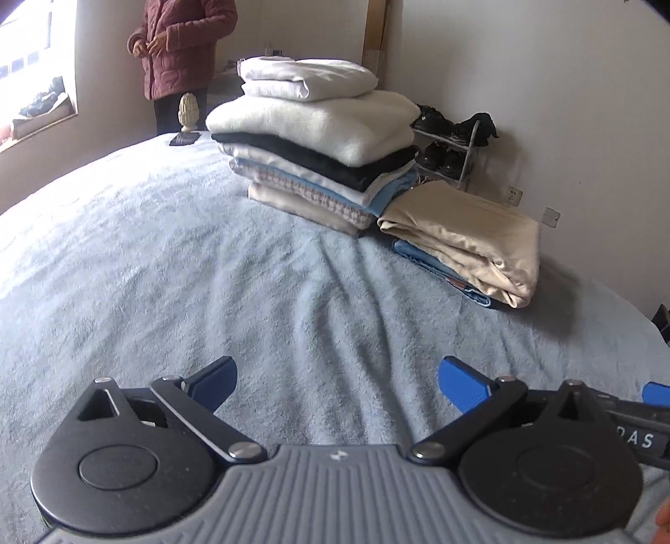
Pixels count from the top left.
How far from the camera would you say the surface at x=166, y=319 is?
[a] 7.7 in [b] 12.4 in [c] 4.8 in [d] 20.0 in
[b] 12.4 in
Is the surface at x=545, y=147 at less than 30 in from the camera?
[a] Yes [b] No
[b] No
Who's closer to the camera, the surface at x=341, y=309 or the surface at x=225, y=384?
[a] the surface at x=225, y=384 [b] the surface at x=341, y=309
[a] the surface at x=225, y=384
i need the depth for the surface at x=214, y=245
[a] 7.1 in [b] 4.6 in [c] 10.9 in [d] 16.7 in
[d] 16.7 in
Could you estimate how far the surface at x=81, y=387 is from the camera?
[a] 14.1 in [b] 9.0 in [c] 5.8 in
[b] 9.0 in
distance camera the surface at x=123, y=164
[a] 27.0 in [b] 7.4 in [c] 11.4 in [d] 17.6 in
[a] 27.0 in
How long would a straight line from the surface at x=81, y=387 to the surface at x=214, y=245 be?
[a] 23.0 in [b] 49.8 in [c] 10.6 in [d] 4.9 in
[c] 10.6 in
